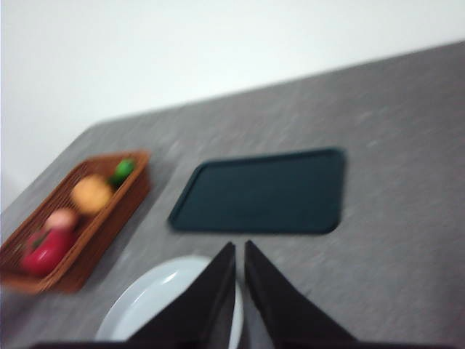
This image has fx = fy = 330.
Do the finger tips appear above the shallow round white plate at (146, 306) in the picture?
yes
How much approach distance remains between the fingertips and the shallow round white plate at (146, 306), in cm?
about 22.1 centimetres
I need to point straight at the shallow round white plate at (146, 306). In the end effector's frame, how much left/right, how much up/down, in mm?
left: 116 millimetres, down: 233 millimetres
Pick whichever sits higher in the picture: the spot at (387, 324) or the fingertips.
the fingertips
